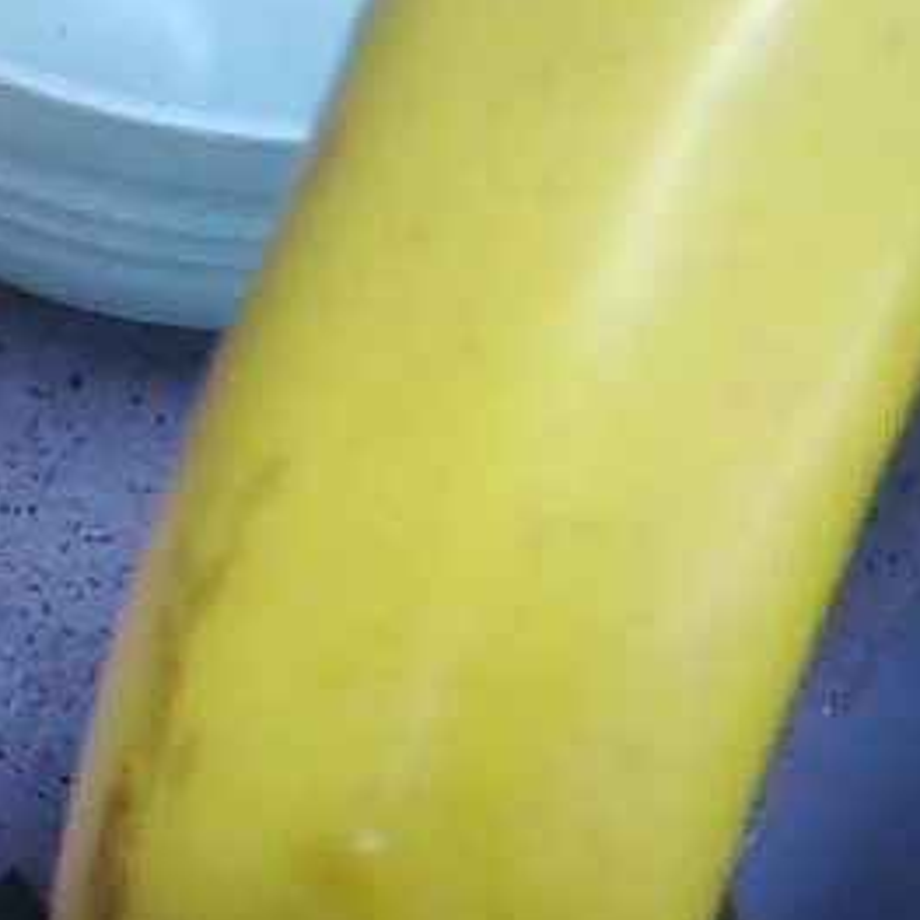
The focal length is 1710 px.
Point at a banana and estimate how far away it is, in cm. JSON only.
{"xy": [578, 348], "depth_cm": 8.7}
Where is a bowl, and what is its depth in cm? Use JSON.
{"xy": [12, 8], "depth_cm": 34.5}
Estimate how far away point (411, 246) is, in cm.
8.9
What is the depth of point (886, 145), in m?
0.091
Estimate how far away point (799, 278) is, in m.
0.090
